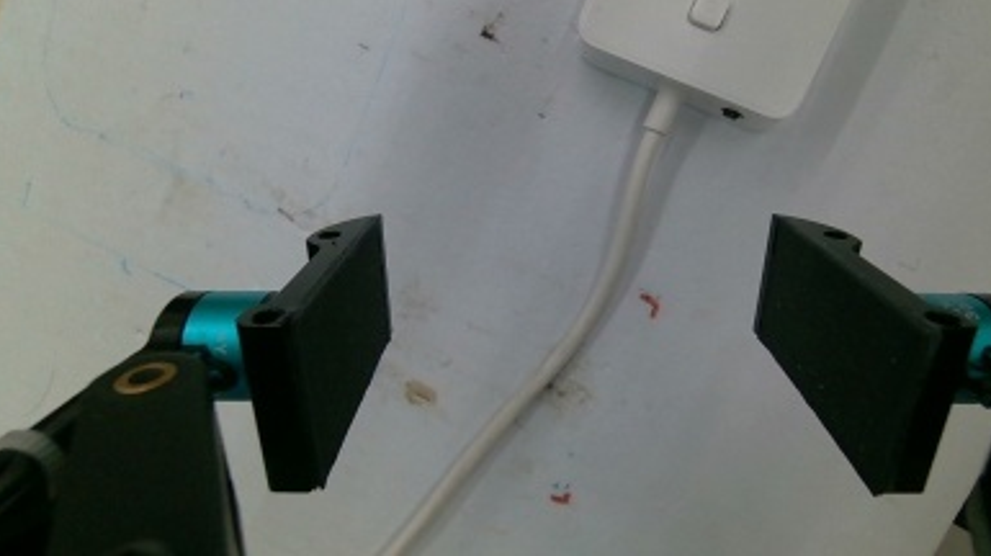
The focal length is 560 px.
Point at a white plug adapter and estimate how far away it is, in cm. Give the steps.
Position in the image: (711, 11)
Endpoints: (580, 32), (835, 32)
Apparent span = 835 - 580 = 255 px
Physical span ≈ 8.9 cm
Distance = focal length × physical span / apparent span = 560 × 8.9 / 255 = 19.5 cm
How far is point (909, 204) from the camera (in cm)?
21.8
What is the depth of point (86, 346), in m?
0.29
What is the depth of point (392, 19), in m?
0.25
